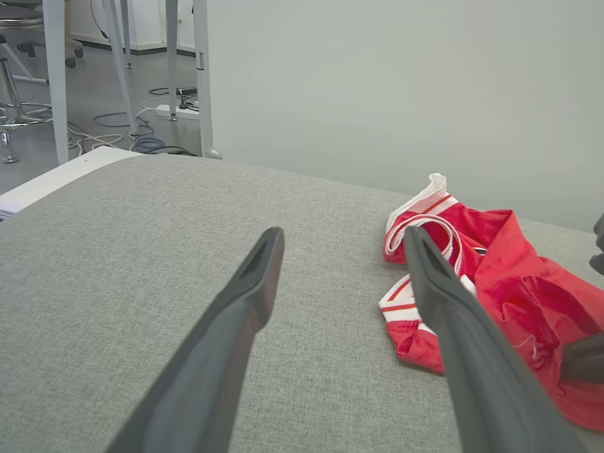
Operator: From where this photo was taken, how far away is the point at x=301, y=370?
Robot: 20.7 centimetres
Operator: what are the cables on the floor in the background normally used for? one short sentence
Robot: they carry power or data to equipment.
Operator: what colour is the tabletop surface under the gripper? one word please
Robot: grey
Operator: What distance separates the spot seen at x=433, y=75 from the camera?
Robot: 52.8 centimetres
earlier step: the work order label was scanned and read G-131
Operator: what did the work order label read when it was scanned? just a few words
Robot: it read G-131
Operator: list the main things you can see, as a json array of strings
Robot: ["gripper fingers", "crumpled cloth item", "tabletop", "upright panel", "cables", "chair base"]
